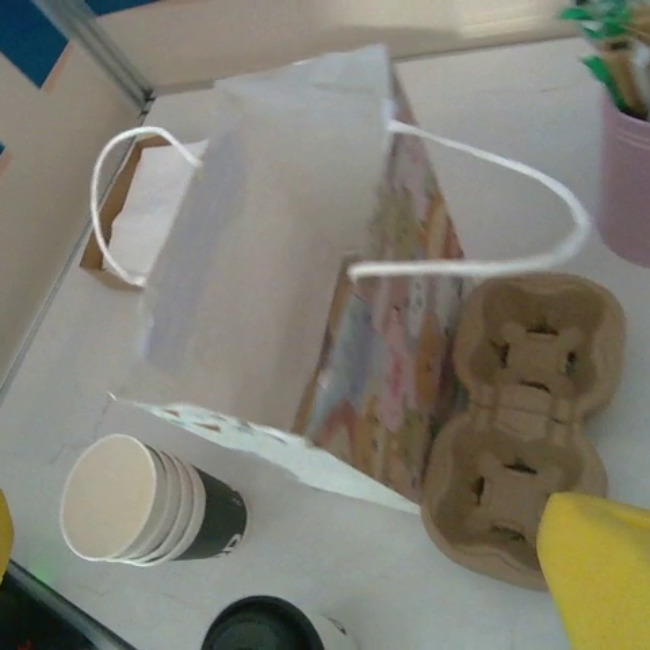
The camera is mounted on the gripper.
fingertips to the black lid - 27.8 cm
